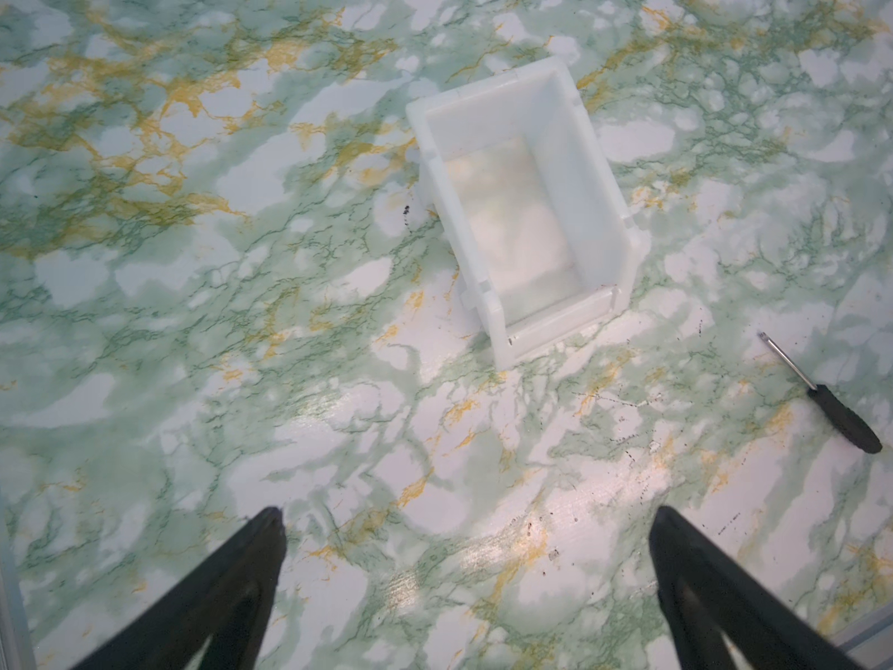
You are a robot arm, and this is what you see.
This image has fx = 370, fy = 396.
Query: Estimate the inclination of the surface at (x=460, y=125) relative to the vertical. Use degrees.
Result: Around 0°.
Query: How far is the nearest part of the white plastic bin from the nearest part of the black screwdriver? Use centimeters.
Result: Around 16.7 centimeters.
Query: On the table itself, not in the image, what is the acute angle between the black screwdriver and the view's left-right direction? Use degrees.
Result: Around 46°.
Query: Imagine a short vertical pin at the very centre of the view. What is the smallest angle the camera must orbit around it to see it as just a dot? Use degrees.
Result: Around 7°.
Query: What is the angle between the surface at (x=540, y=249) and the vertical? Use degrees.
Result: Around 89°.
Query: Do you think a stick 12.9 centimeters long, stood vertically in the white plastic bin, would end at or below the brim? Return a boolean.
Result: False
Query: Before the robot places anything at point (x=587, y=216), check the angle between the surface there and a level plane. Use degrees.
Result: Around 89°.
